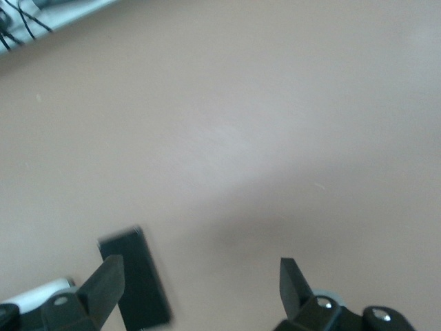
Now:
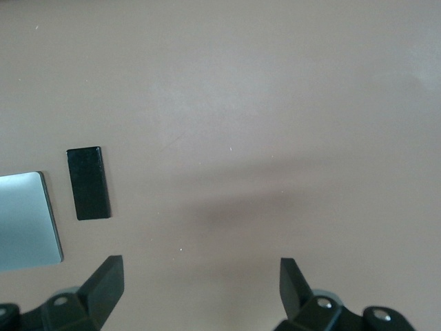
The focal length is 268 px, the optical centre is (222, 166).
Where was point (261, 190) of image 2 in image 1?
[377, 233]
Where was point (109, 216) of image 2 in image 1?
[170, 317]
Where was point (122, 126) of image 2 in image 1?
[162, 191]
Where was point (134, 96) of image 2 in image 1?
[171, 148]
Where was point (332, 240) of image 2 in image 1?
out of view
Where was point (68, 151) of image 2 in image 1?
[100, 240]
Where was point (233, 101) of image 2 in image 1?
[303, 120]
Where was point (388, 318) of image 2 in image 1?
on the gripper
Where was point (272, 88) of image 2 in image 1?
[352, 88]
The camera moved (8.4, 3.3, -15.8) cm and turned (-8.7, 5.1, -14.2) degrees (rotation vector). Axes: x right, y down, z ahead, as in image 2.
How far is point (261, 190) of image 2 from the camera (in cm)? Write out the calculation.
Match in image 1: (377, 233)
Lens distortion: small
Corrected for the turn = (377, 233) rotated by (8.7, -5.1, 14.2) degrees = (328, 220)
Parallax in x = 328 - 261 = 67 px
Pixels from centre = 328 - 222 = 106 px
Depth = (focal length * move right - pixels from centre * move ahead) / parallax = (268 * 8.4 - 106 * (-15.8)) / 67 = (2251.2 - (-1674.8)) / 67 = 3926 / 67 = 58.6 cm
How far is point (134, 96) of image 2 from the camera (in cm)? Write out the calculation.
Match in image 1: (171, 148)
Lens distortion: small
Corrected for the turn = (171, 148) rotated by (8.7, -5.1, 14.2) degrees = (156, 90)
Parallax in x = 156 - 134 = 22 px
Pixels from centre = 156 - 222 = -66 px
Depth = (focal length * move right - pixels from centre * move ahead) / parallax = (268 * 8.4 - (-66) * (-15.8)) / 22 = (2251.2 - 1042.8) / 22 = 1208.4 / 22 = 54.9 cm
